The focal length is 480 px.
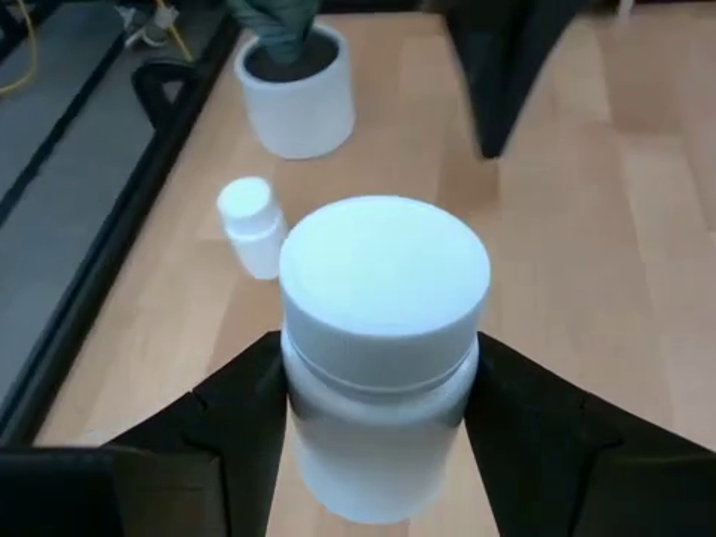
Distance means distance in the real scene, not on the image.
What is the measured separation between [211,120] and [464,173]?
25.0 centimetres

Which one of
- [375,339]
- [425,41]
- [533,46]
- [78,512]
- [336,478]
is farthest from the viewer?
[425,41]

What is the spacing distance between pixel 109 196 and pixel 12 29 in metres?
1.433

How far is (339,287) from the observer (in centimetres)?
7.7

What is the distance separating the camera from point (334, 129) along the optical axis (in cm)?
40.9

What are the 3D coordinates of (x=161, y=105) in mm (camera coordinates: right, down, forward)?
(-198, -165, 475)

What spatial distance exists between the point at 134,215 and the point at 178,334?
120 millimetres

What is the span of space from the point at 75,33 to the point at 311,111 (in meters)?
2.522

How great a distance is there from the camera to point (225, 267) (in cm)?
36.2

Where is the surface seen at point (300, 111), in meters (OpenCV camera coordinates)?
(-0.046, -0.124, 0.379)

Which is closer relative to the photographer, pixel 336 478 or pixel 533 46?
pixel 336 478

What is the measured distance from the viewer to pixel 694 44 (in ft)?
1.502

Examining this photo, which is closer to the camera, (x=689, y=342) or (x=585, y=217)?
(x=689, y=342)

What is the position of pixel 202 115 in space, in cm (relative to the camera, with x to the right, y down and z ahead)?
(-15.5, -15.2, 47.2)

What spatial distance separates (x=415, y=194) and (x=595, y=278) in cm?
14.2

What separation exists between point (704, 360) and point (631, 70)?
0.281 meters

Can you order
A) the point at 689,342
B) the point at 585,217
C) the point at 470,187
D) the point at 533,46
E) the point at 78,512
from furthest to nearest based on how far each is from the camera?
the point at 470,187 > the point at 585,217 > the point at 689,342 > the point at 533,46 > the point at 78,512

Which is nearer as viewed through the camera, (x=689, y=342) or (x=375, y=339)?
(x=375, y=339)

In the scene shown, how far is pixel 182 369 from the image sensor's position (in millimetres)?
316

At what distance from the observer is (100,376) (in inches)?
12.52

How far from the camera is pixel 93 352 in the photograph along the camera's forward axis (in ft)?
1.079

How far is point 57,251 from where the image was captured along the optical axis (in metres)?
1.468

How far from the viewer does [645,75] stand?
441 mm
